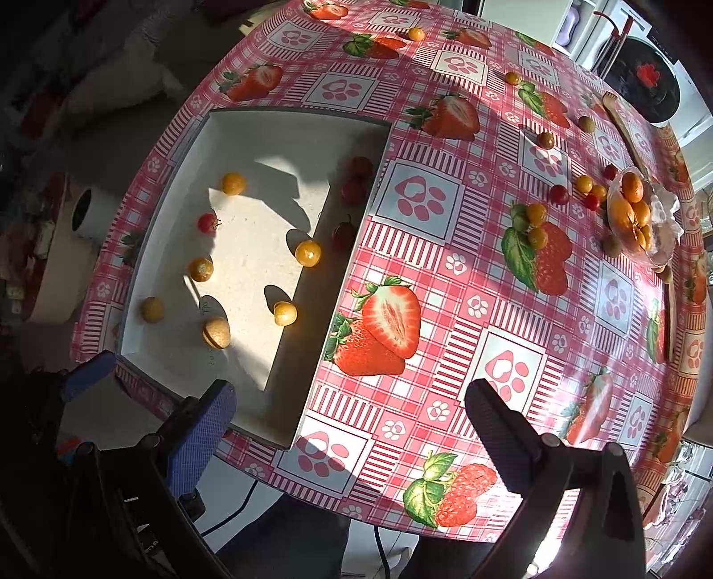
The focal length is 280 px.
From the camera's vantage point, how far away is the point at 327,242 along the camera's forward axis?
233mm

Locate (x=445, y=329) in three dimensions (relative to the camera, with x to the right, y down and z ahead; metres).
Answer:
(0.081, 0.021, 0.220)

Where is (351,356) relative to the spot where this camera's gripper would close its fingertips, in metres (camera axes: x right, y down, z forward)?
(0.001, 0.007, 0.096)

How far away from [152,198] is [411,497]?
1.366ft

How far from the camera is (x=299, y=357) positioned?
225mm

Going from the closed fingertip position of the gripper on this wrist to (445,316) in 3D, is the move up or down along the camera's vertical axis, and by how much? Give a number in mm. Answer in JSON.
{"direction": "up", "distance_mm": 26}

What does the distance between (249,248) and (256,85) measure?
247 millimetres

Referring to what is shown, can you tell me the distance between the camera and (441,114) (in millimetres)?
239

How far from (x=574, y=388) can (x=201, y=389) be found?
372mm

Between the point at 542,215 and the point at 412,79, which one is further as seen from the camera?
the point at 412,79

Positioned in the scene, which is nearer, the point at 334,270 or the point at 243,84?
the point at 334,270

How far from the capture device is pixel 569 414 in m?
0.196

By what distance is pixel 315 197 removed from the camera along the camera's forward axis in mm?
238

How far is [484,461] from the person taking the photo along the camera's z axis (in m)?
0.202

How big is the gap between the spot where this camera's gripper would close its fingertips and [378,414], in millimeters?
108

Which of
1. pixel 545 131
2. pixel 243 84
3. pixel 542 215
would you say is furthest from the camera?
pixel 243 84

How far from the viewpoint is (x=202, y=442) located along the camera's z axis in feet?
0.251

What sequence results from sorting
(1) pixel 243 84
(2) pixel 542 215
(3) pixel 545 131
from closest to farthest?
1. (2) pixel 542 215
2. (3) pixel 545 131
3. (1) pixel 243 84

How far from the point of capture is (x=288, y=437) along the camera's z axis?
20.7 cm

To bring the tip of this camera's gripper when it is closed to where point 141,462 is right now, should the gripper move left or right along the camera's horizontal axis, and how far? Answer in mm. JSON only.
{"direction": "left", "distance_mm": 62}

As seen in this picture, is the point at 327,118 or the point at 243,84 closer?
the point at 327,118

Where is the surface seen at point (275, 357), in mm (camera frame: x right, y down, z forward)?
(-64, 46, 227)

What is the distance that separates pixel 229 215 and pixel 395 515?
333 mm

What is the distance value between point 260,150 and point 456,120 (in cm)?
21.7

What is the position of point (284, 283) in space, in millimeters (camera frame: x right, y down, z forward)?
(-56, -17, 232)

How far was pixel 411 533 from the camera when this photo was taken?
0.195 metres

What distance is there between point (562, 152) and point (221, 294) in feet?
1.381
